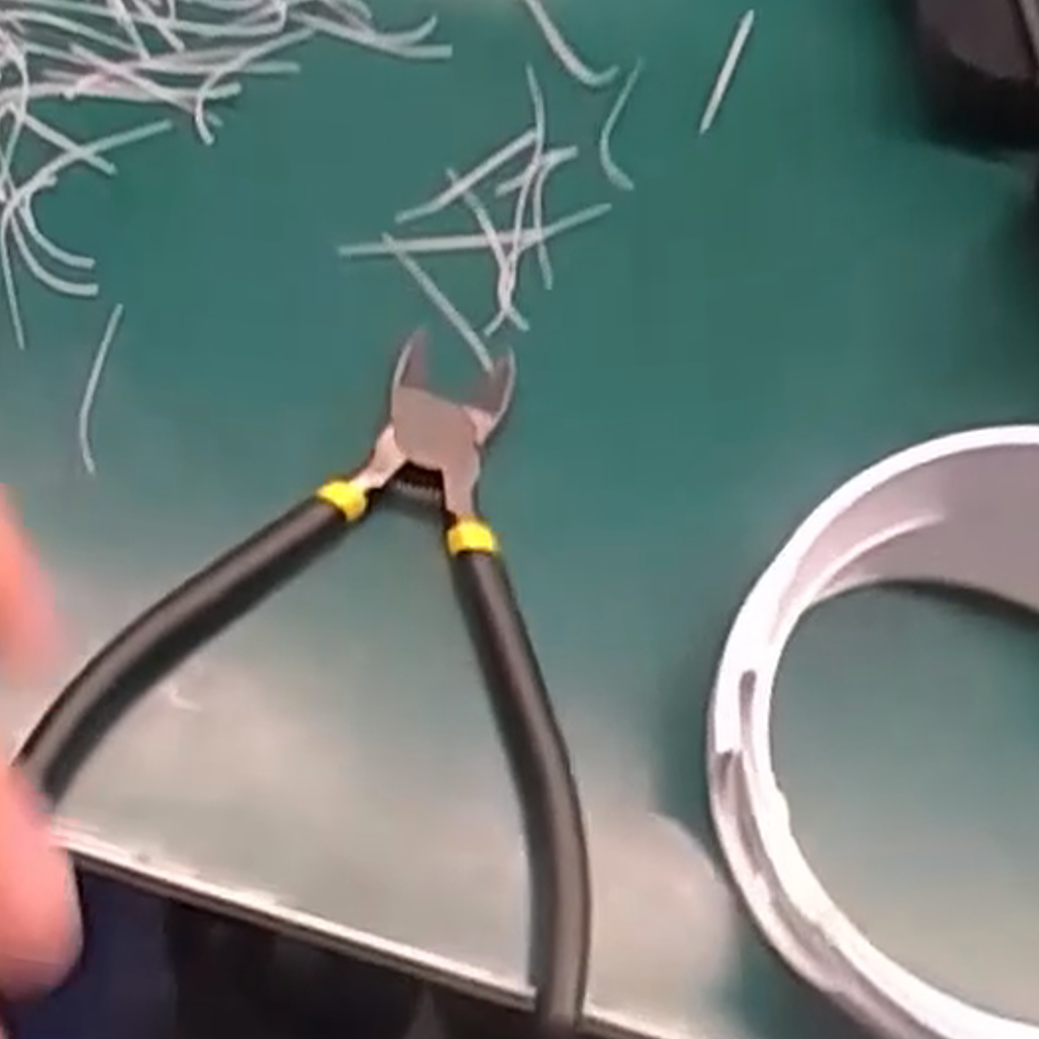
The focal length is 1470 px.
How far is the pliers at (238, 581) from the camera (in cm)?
31.5
